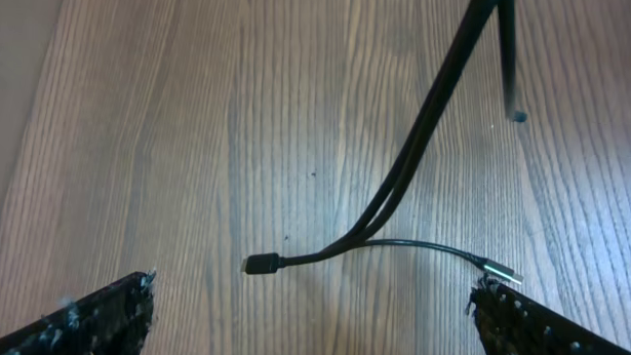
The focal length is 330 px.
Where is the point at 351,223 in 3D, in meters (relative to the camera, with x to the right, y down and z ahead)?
(0.033, 0.042, 0.307)

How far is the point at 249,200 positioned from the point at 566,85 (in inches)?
12.46

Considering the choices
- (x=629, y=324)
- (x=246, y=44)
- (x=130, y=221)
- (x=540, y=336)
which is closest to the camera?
(x=540, y=336)

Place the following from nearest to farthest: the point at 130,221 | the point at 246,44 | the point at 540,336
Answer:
the point at 540,336 → the point at 130,221 → the point at 246,44

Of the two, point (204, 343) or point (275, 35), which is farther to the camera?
point (275, 35)

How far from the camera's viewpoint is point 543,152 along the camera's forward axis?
0.29 meters

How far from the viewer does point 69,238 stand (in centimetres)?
35.4

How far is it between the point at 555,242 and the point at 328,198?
0.643ft

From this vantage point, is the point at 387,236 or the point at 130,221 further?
the point at 130,221

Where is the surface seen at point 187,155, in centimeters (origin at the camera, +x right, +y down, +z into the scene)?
(-13.5, -2.3, 35.2)

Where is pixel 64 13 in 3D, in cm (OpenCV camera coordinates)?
(-32.6, -21.3, 43.0)

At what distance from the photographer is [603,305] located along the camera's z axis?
0.852 ft

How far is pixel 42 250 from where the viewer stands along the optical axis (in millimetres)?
356

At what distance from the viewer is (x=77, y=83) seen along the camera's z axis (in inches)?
15.72

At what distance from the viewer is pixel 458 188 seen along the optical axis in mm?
298

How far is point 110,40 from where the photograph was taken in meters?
0.41

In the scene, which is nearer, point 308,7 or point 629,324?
point 629,324

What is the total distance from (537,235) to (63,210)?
1.546ft

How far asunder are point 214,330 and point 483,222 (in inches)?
10.26

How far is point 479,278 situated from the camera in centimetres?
27.9

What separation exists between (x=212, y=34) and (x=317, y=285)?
0.30 metres

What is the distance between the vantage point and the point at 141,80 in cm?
38.4

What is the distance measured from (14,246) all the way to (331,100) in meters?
0.38
